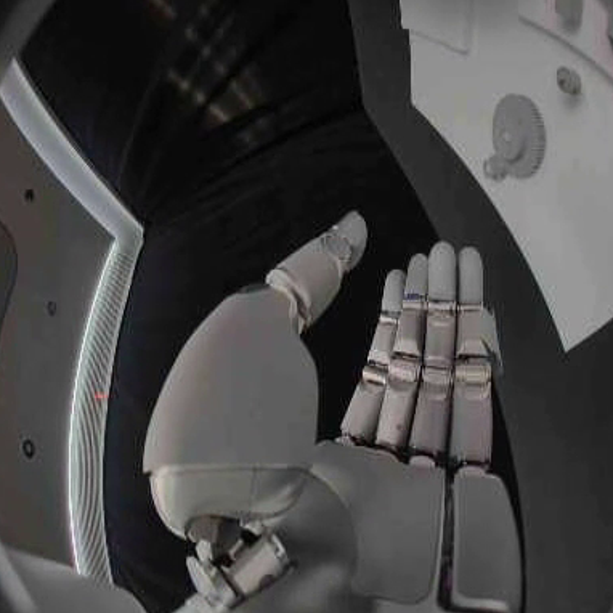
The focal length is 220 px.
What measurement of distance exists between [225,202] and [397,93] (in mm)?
1222

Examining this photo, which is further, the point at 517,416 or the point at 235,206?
the point at 235,206

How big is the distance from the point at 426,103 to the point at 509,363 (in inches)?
13.61

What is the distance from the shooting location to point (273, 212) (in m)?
1.14

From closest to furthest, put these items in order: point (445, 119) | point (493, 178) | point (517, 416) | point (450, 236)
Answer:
point (493, 178) < point (517, 416) < point (445, 119) < point (450, 236)

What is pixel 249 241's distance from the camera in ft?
3.71

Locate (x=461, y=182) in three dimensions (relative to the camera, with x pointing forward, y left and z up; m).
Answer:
(0.249, -0.224, 0.151)

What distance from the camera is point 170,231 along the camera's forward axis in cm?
145.0

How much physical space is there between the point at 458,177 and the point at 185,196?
6.109ft

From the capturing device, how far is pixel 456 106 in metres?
0.19

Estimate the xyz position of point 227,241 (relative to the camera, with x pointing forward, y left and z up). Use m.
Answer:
(1.194, 0.459, 0.299)

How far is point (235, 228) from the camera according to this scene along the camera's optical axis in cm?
121.0

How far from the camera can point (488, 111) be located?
0.457 feet

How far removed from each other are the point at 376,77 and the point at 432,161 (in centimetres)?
30.2

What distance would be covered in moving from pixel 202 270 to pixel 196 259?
11.4 cm

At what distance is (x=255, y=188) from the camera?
4.159 feet

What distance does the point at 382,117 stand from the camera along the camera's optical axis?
1.681 ft

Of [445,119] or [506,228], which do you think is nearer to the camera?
[506,228]

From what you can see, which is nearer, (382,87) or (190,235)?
(382,87)

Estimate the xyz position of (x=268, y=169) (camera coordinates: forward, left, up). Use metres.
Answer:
(1.286, 0.251, 0.701)

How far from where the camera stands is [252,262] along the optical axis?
107.2 centimetres

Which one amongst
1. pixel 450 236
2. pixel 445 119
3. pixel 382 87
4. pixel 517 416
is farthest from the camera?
pixel 382 87

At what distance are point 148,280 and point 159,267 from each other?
0.414 feet
